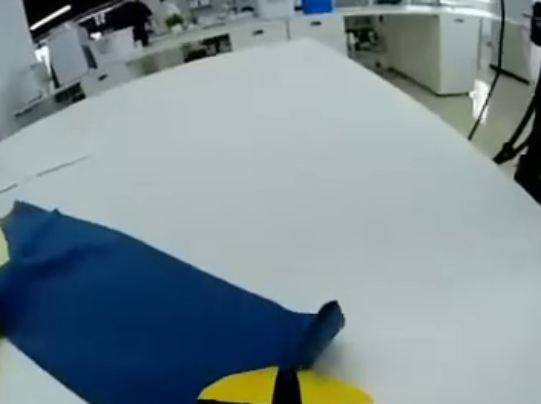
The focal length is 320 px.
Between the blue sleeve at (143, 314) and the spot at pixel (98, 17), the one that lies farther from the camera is the spot at pixel (98, 17).
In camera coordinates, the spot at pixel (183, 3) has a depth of 5272 mm.
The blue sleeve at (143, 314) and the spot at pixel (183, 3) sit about 6627 mm from each other.
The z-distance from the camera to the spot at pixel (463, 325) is 129 mm.
